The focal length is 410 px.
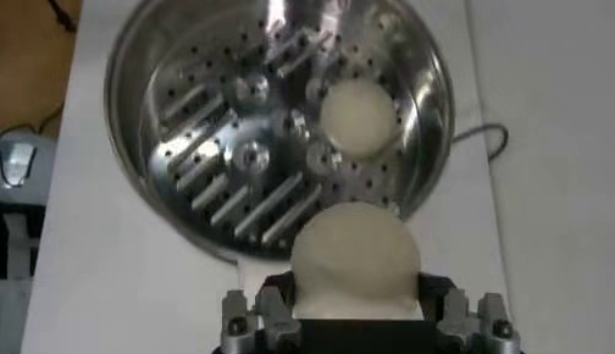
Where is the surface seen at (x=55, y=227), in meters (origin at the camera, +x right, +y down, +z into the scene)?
(-0.306, 0.062, 0.512)

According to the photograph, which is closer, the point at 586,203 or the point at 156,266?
the point at 156,266

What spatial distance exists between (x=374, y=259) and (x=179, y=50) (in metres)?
0.316

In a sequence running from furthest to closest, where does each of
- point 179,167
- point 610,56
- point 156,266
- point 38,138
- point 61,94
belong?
point 61,94, point 38,138, point 610,56, point 156,266, point 179,167

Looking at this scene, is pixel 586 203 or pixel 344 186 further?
pixel 586 203

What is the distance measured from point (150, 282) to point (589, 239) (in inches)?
23.76

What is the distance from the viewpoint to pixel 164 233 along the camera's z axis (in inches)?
20.39

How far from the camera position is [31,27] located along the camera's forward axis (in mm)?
1414

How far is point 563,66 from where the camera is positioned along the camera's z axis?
0.650 metres

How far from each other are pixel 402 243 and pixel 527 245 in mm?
412

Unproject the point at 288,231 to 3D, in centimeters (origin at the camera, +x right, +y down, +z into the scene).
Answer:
(-1.7, 5.1, 38.3)

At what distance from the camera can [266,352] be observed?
5.76 inches

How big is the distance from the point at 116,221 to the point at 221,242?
0.215 meters

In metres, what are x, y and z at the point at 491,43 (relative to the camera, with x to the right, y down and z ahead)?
(0.304, -0.221, 0.652)

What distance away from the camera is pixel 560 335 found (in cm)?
50.2

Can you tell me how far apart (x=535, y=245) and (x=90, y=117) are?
2.079ft

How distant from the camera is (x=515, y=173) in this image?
0.579m

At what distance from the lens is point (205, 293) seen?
0.498 m

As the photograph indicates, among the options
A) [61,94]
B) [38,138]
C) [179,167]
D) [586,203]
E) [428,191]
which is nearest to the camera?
[428,191]

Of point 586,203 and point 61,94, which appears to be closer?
point 586,203

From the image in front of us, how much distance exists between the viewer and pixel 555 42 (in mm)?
665

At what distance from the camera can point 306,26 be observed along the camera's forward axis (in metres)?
0.449

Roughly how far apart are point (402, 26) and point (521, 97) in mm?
337
